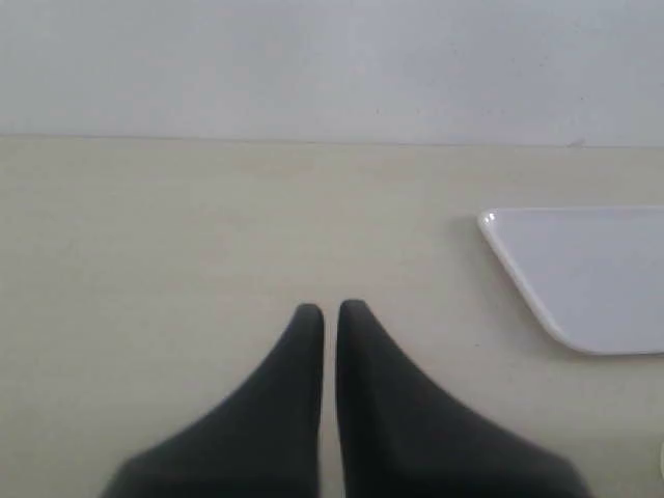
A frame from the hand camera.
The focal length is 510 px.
<question>If you measured from the camera, would point x=68, y=127 or point x=514, y=278 be closer?</question>
<answer>point x=514, y=278</answer>
<question>What's the depth to point x=591, y=119? Measure in inches. Roughly is fine.</question>
<answer>roughly 27 in</answer>
<question>What's the distance from my viewpoint to point x=59, y=258? Measure in inches. Roughly is fine.</question>
<answer>roughly 17 in</answer>
<question>please estimate depth for point x=166, y=314
Measure in inches. Roughly is fine.</question>
<answer>roughly 15 in</answer>
<question>How far from point x=59, y=258 is point x=166, y=314? Measure in inches. Roughly is fine.</question>
<answer>roughly 5 in</answer>
<question>Camera-to-point x=216, y=366 range? Measure in inches. Roughly is fine.</question>
<answer>roughly 14 in</answer>
<question>Under 9 in from the camera, point x=138, y=247?</question>
<answer>no</answer>
